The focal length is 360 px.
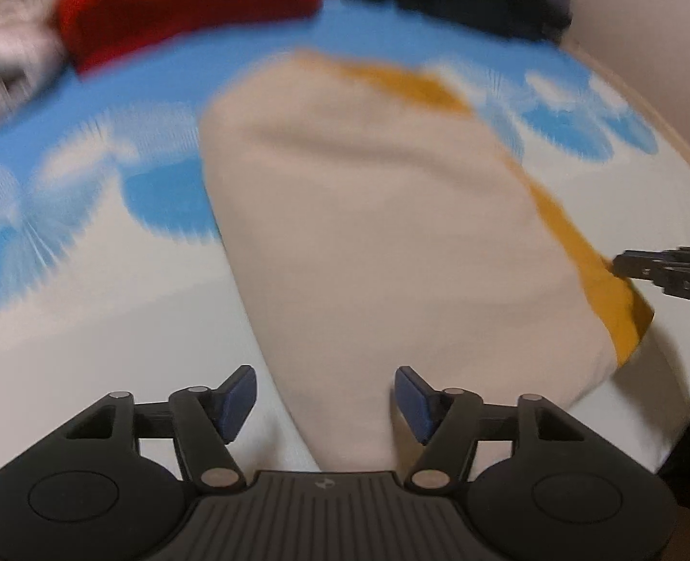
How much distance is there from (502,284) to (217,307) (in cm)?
20.9

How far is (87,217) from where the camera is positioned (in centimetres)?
30.6

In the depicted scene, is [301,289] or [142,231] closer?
[301,289]

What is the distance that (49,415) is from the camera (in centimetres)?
19.2

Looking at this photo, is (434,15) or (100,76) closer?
(100,76)

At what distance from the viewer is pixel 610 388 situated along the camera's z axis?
0.249 m

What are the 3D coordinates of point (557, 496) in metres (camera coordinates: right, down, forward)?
(0.040, 0.039, 0.048)

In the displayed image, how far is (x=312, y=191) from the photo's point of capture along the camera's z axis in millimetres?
237

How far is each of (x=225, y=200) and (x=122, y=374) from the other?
0.153 m

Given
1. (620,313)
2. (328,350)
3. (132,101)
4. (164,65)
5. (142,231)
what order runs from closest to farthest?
(328,350), (620,313), (142,231), (132,101), (164,65)

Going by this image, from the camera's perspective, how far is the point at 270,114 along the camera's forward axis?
25.6 centimetres

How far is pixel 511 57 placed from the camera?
0.698 meters

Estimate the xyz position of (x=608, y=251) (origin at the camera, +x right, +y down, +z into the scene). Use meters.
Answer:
(0.327, -0.038, 0.353)

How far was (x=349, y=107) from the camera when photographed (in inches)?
10.69

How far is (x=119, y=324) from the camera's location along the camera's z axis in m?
0.247

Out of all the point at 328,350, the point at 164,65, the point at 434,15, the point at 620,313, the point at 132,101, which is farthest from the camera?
the point at 434,15

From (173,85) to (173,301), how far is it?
42.6 cm

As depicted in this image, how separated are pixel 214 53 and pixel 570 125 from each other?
681mm

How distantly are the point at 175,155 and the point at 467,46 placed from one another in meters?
0.721

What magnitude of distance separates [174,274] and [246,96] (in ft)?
0.539

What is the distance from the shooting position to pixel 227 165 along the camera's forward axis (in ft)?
0.814

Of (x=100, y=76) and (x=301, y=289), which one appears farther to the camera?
(x=100, y=76)

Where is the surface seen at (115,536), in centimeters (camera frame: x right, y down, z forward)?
(-3.5, 4.0, 3.6)
